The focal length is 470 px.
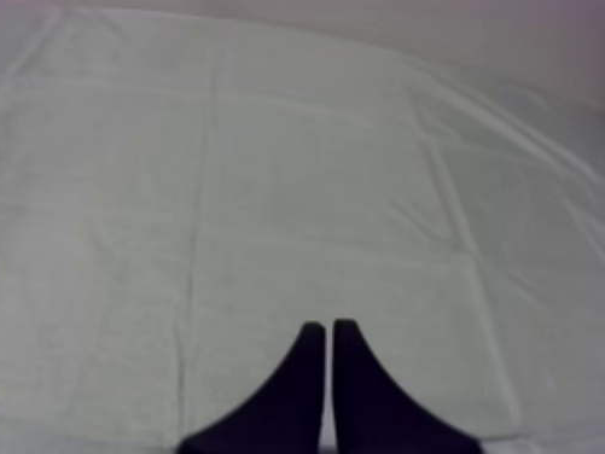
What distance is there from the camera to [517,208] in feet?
1.418

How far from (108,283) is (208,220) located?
9.1cm

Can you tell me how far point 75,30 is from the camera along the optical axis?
50.8 cm

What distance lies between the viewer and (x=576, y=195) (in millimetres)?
475

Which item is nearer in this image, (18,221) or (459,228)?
(18,221)

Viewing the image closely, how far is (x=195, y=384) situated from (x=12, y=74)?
1.334 ft

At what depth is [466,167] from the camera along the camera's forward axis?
460 millimetres

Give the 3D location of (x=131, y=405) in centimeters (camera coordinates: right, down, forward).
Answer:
(-9.9, 10.0, 24.1)

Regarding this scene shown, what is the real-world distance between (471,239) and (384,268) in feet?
0.315

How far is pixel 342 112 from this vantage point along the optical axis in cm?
48.1

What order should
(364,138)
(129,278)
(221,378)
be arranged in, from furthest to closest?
1. (364,138)
2. (129,278)
3. (221,378)

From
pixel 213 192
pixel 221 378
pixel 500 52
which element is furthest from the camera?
pixel 500 52

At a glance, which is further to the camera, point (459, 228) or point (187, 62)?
point (187, 62)

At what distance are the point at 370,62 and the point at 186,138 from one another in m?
0.287

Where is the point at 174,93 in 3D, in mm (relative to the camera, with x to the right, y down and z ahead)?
(-130, -133, 447)

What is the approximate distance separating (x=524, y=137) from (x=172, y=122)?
1.372 ft

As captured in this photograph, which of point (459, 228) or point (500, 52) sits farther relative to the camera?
point (500, 52)

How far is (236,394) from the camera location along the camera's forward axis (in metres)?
0.258

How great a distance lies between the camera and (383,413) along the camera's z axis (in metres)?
0.066

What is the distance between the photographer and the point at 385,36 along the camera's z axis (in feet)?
1.975

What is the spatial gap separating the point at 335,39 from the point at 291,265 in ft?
1.282

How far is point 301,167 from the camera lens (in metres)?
0.409

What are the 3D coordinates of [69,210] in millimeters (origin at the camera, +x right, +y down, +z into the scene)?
(-179, -12, 328)
